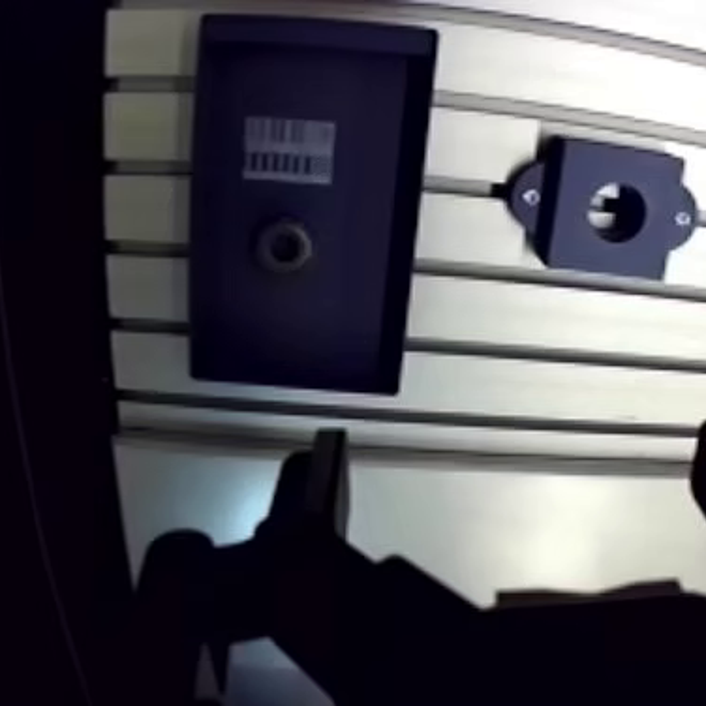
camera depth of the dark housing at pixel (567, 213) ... 39.0 centimetres.
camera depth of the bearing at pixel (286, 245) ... 40.8 centimetres.
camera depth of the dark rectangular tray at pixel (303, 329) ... 43.1 centimetres.
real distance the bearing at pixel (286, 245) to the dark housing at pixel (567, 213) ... 16.1 centimetres.
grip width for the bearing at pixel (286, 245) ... 3.2 centimetres.
